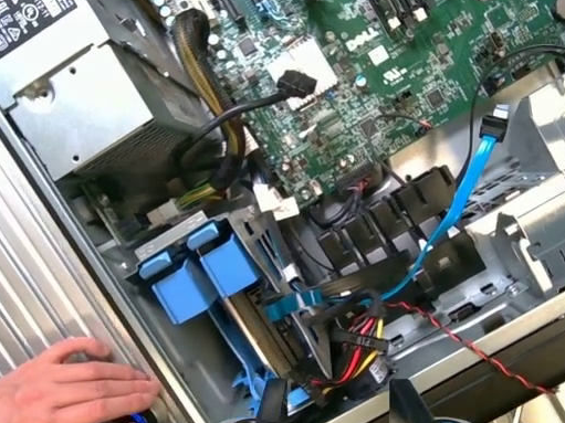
Given pixel (x=136, y=186) and pixel (x=563, y=40), the farther one from the lens is pixel (x=563, y=40).
The distance between the camera and pixel (x=321, y=91) comes out to 36 centimeters.
Looking through the camera, pixel (x=45, y=124) is about 23 centimeters away.
